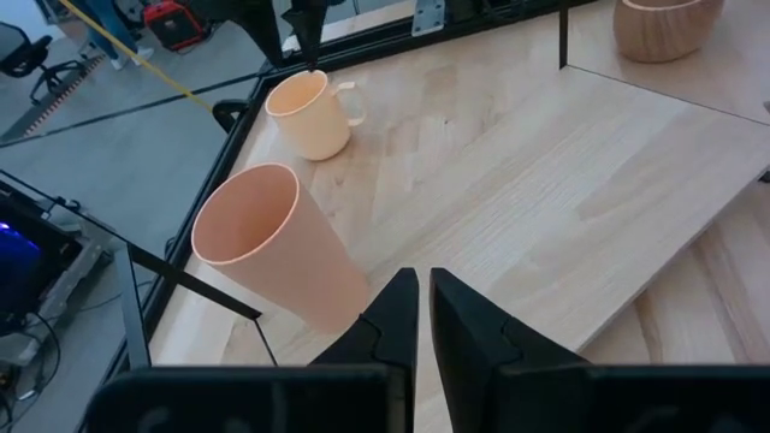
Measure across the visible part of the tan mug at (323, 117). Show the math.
Physical size: about 10.9 cm
Opposite edges: (297, 75), (343, 148)
Size in the image = sqrt((343 - 297)^2 + (148 - 75)^2) = 86 px
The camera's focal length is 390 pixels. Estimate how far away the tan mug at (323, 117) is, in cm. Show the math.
Depth = focal length * physical size / size in the image = 390 * 10.9 / 86 = 49.4 cm
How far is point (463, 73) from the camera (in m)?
0.533
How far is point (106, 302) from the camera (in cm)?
184.1
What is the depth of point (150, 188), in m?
2.357
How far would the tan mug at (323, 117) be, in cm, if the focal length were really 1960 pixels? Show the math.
Depth = focal length * physical size / size in the image = 1960 * 10.9 / 86 = 248.4 cm
